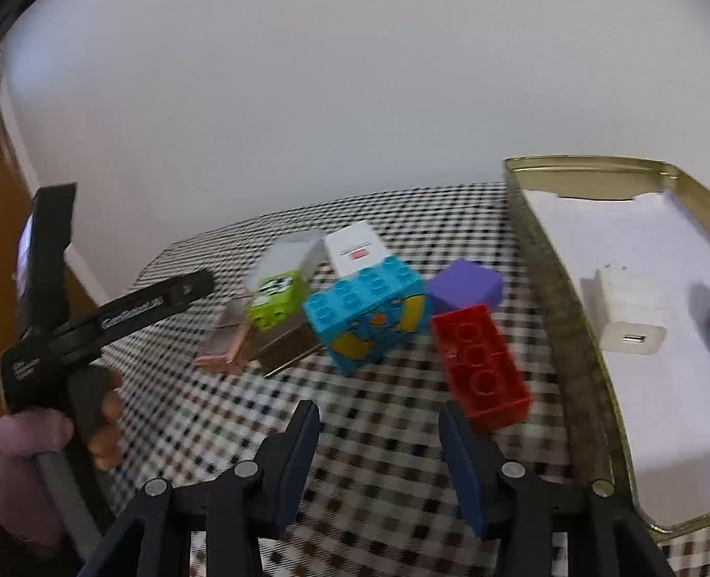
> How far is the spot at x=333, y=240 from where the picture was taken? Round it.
9 inches
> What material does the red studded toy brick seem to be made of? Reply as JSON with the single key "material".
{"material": "plastic"}
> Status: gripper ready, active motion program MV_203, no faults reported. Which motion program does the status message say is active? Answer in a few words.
MV_203
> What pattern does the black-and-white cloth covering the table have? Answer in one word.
Checkered
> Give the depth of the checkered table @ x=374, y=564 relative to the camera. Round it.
3 inches
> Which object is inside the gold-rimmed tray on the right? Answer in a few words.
a white plug-like block
